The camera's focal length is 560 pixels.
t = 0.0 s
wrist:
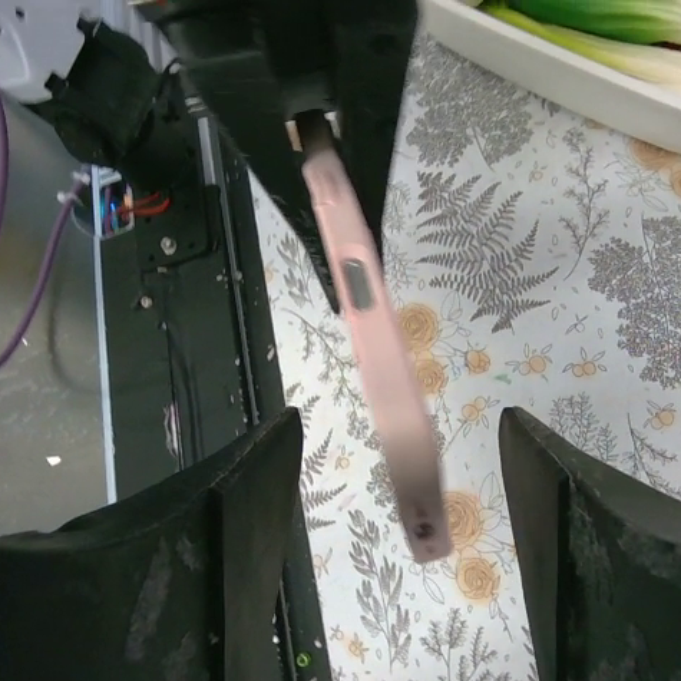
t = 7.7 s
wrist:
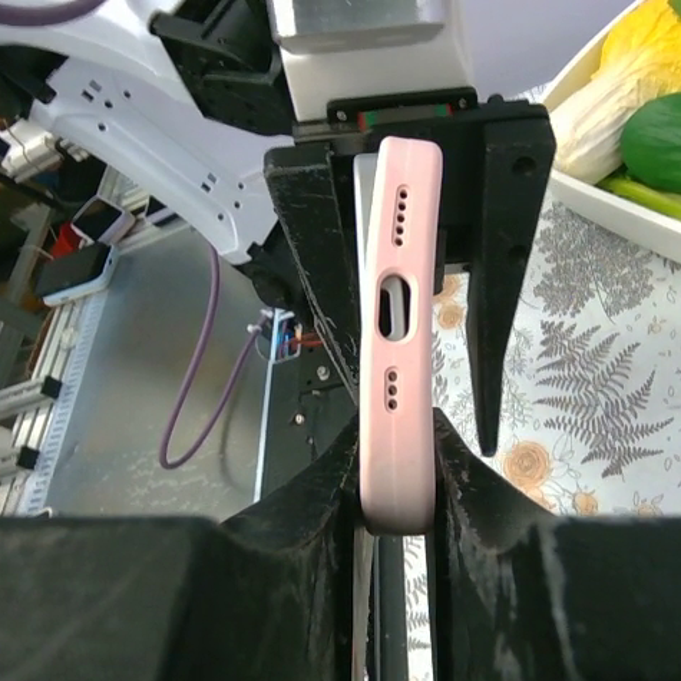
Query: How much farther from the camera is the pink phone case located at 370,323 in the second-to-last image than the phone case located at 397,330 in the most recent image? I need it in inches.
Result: 1.4 inches
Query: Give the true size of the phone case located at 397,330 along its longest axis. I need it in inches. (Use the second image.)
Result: roughly 2.8 inches
